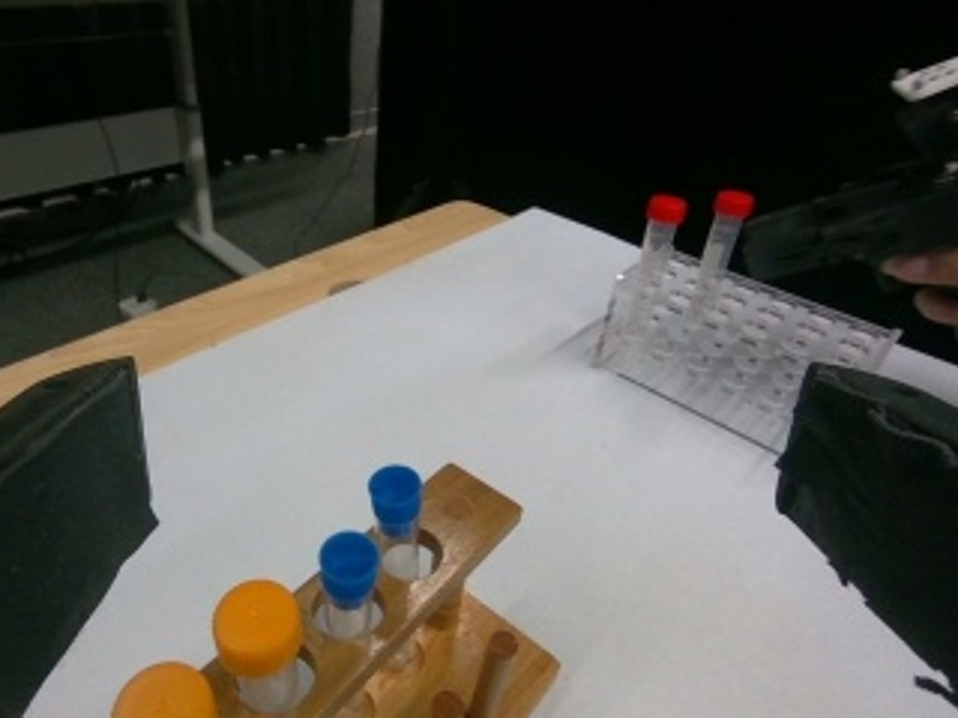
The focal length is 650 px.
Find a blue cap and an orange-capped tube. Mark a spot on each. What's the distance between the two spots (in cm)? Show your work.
Blue cap: pixel (351, 551), depth: about 17.8 cm
Orange-capped tube: pixel (258, 626), depth: about 15.5 cm
Gap in the image plane: about 2.4 cm
Depth gap = 17.8 - 15.5 = 2.3 cm
Straight-line distance = sqrt(gap in the image plane^2 + depth gap^2) = sqrt(2.4^2 + 2.3^2) = 3.3 cm
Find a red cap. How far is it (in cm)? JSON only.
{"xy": [669, 207], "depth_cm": 39.3}
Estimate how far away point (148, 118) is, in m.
1.670
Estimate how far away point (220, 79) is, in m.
2.178
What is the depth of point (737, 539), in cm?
34.6
